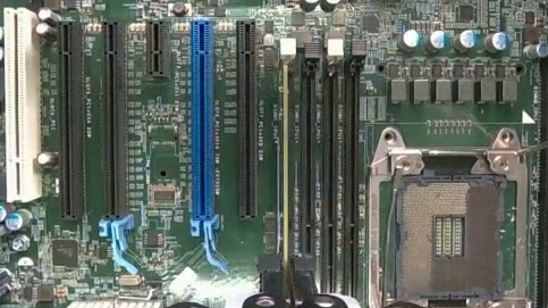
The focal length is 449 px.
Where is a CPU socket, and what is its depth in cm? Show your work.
Pixel: (446, 232)
Opposite edges: (368, 219), (527, 220)
Span in the image = sqrt((527 - 368)^2 + (220 - 219)^2) = 159 px
Physical span: about 7.7 cm
Distance = focal length * physical span / span in the image = 449 * 7.7 / 159 = 21.7 cm
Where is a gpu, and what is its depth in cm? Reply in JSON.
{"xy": [285, 159], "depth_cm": 20.7}
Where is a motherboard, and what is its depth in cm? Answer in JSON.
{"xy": [176, 135], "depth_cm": 21.2}
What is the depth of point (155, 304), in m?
0.210
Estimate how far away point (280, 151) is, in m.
0.211
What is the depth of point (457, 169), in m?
0.212
